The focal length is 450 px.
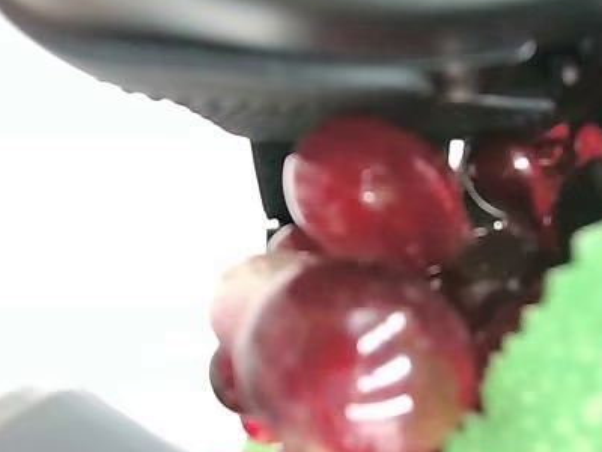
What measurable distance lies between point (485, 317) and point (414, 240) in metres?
0.015

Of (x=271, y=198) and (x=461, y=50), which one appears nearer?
(x=461, y=50)

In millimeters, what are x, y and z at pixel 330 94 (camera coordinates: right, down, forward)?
(4, -18, 66)

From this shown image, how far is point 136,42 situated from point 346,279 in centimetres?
3.7

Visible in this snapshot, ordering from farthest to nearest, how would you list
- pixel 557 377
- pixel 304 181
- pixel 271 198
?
pixel 271 198 > pixel 304 181 > pixel 557 377

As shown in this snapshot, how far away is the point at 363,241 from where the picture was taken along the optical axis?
0.209 ft

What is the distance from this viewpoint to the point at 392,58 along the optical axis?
0.190 feet

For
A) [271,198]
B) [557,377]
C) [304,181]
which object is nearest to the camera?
[557,377]

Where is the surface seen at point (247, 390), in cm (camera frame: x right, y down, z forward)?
(-0.7, 2.3, 6.4)

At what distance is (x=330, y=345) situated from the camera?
0.177ft

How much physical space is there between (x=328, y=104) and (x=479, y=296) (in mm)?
35

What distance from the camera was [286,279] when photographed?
63 millimetres

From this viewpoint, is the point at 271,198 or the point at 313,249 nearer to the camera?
the point at 313,249

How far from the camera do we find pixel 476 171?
0.235 ft

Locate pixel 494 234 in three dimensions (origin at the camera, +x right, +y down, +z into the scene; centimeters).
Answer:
(3.0, 0.1, 6.8)

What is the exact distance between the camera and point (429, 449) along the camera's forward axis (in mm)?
56

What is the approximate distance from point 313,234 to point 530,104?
0.114ft

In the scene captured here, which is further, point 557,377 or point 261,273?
point 261,273

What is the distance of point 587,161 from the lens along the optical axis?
0.056 metres

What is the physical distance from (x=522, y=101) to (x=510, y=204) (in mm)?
15

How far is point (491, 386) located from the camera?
0.177 feet

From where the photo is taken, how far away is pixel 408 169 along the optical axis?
0.064 meters
